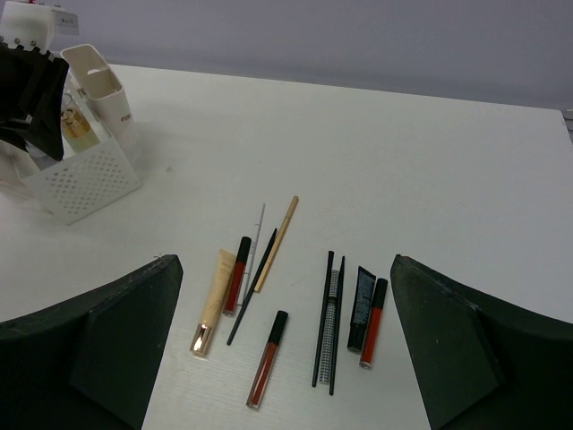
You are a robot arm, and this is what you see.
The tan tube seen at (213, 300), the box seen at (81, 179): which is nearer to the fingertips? tan tube
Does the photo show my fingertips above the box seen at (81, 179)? no
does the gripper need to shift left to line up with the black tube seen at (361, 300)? no
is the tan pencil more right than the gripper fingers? no
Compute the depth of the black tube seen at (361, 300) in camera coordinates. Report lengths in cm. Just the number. 40
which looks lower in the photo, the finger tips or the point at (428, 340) the point at (428, 340)
